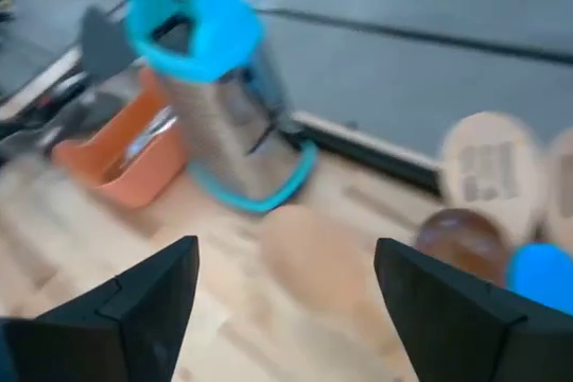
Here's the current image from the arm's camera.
(1) How much do the fingers need to go left or right to get in line with the pale wooden utensil seen at (x=492, y=176)? I need it in metres.
Solution: The side-to-side move that centers the gripper on the pale wooden utensil seen at (x=492, y=176) is 0.168 metres right.
(2) The pale wooden utensil seen at (x=492, y=176): still ahead of the fingertips after they advance 0.2 metres in the direction they face?
Solution: nope
